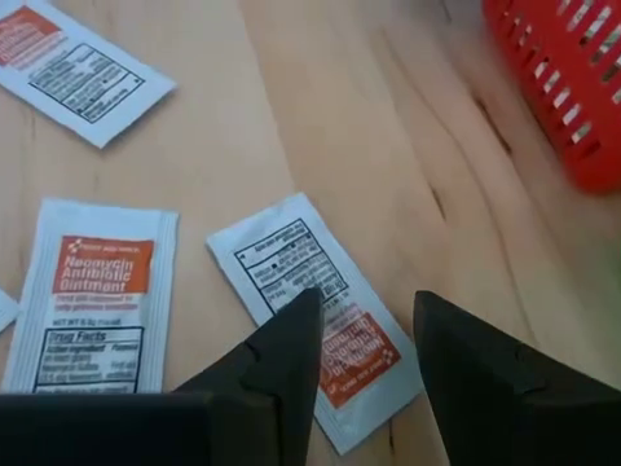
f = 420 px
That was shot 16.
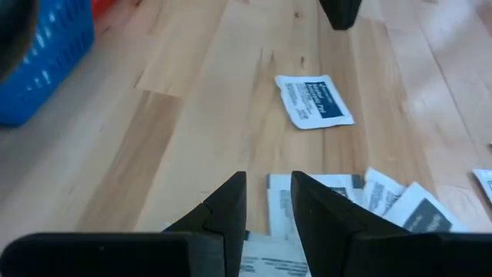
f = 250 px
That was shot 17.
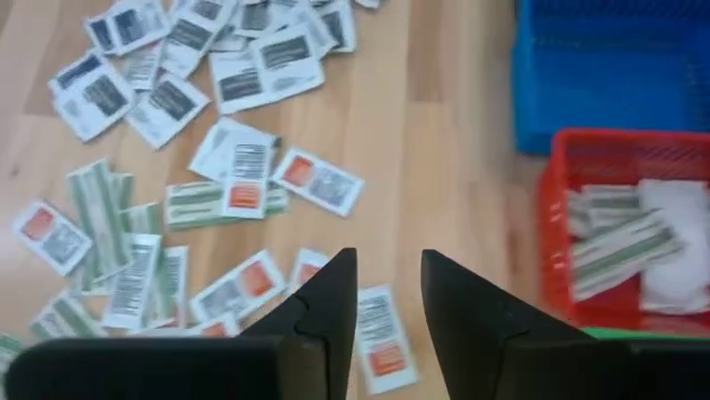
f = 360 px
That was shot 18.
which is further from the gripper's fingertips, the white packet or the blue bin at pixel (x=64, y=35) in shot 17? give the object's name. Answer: blue bin
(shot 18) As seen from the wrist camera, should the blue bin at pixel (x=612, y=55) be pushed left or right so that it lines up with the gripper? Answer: left
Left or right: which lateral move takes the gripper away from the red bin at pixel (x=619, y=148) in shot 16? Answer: left
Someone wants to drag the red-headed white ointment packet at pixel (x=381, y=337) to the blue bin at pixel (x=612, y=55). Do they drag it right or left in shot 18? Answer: right
